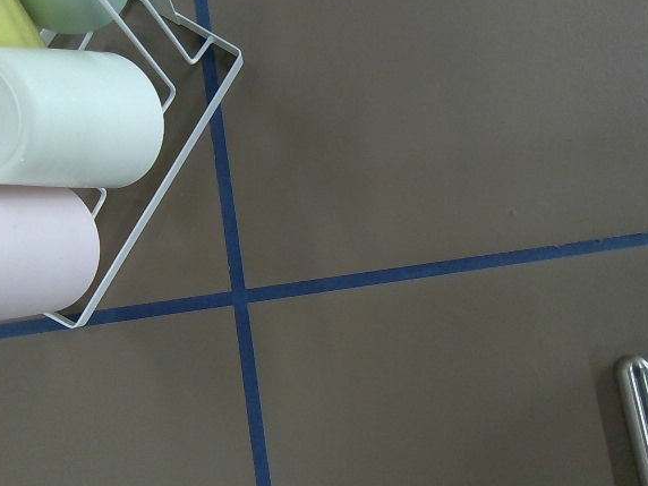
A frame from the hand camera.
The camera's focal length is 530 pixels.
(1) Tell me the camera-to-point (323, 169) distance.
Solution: 38.6 cm
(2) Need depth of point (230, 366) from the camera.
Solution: 37.1 cm
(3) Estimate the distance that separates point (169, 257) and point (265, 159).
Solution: 9.9 cm
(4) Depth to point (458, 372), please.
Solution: 37.8 cm
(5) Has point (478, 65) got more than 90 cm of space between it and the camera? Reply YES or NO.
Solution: NO
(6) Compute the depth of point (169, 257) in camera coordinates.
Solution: 37.5 cm
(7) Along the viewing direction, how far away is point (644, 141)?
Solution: 40.0 cm
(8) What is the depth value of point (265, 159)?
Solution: 38.5 cm
